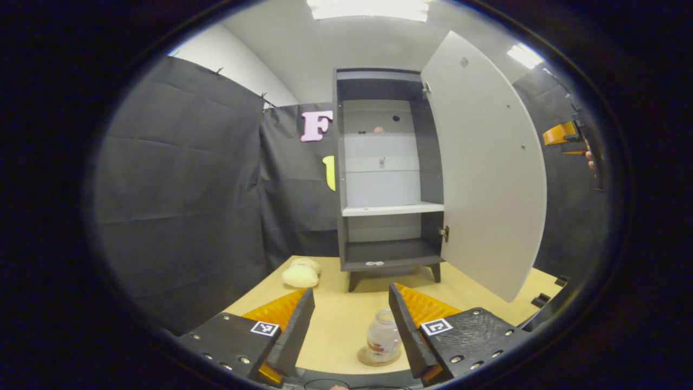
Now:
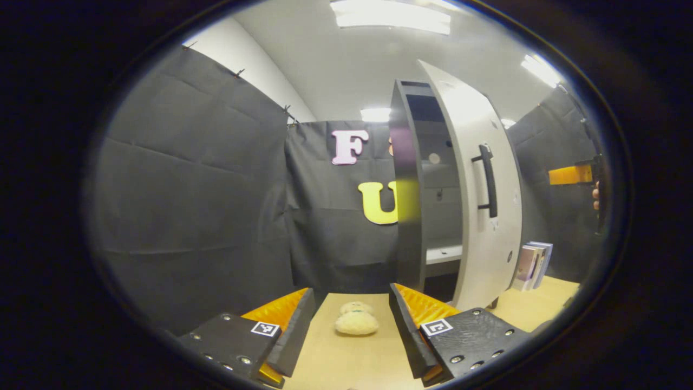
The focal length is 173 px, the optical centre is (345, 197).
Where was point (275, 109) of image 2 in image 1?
[252, 97]
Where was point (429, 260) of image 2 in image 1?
[345, 212]
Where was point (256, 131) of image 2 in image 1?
[234, 116]
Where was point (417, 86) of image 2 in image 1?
[354, 67]
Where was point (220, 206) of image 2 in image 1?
[202, 180]
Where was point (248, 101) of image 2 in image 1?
[227, 91]
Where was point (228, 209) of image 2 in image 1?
[209, 182]
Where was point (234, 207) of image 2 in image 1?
[213, 181]
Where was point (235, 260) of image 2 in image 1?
[213, 226]
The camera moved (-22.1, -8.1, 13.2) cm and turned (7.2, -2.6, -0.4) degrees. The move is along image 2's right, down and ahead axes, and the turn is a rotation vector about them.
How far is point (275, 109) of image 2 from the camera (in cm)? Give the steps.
In image 1: (252, 97)
Lens distortion: too large to triangulate
Estimated depth ≈ 133.3 cm
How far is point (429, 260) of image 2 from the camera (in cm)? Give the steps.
In image 1: (345, 212)
Lens distortion: too large to triangulate
Estimated depth ≈ 44.0 cm
